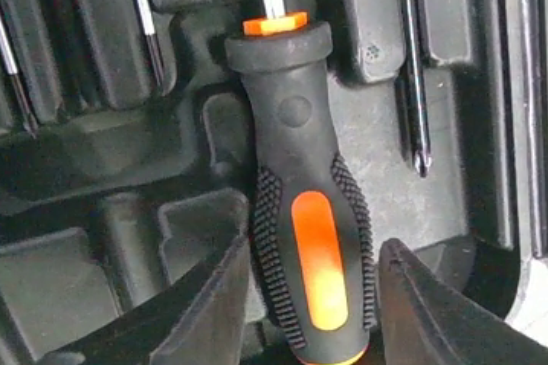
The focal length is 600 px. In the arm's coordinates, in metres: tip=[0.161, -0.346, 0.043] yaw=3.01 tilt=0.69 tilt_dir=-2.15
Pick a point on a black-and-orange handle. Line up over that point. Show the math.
Black-and-orange handle: at (313, 240)
Where the gripper would land: (311, 250)
Error right in the image ≈ -0.001 m
Error up in the image ≈ 0.004 m
Image right, in the arm's axes = (cos(yaw), sin(yaw)) = (cos(3.01), sin(3.01)) = (-0.991, 0.131)
Image up, in the arm's axes = (-sin(yaw), cos(yaw)) = (-0.131, -0.991)
Move = error right · image right + error up · image up = -0.001 · (-0.991, 0.131) + 0.004 · (-0.131, -0.991) = (0.000, -0.004) m
New position = tip + move = (0.161, -0.346) + (0.000, -0.004) = (0.161, -0.350) m
Distance to move = √(0.000² + (-0.004)²) = 0.004 m
Lined up before the move (within 0.02 m)? 0.004 < 0.02, so yes
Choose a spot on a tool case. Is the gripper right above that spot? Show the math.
Tool case: at (41, 235)
Where the gripper would land: (311, 250)
Error right in the image ≈ -0.062 m
Error up in the image ≈ 0.008 m
Image right, in the arm's axes = (cos(yaw), sin(yaw)) = (cos(3.01), sin(3.01)) = (-0.991, 0.131)
Image up, in the arm's axes = (-sin(yaw), cos(yaw)) = (-0.131, -0.991)
Move = error right · image right + error up · image up = -0.062 · (-0.991, 0.131) + 0.008 · (-0.131, -0.991) = (0.060, -0.016) m
New position = tip + move = (0.161, -0.346) + (0.060, -0.016) = (0.221, -0.362) m
Distance to move = √(0.060² + (-0.016)²) = 0.062 m
Lined up (within 0.02 m)? 0.062 ≥ 0.02, so no
